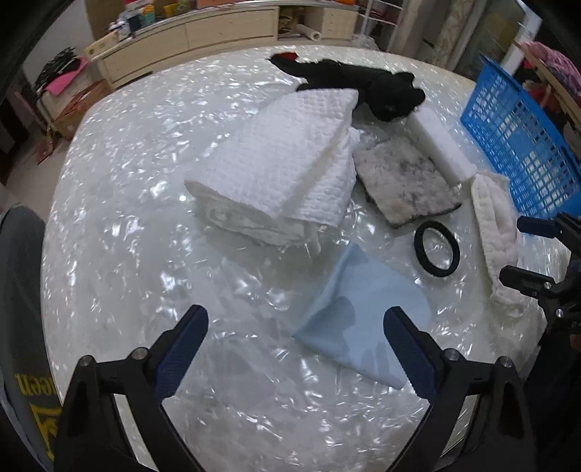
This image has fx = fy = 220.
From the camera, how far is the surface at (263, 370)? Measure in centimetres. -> 12
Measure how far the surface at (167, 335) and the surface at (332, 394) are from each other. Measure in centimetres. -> 10
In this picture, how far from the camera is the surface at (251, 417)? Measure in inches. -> 4
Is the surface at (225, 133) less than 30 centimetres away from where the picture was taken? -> Yes.
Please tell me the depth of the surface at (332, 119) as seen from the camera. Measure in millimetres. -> 139
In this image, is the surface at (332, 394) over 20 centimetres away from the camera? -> No.
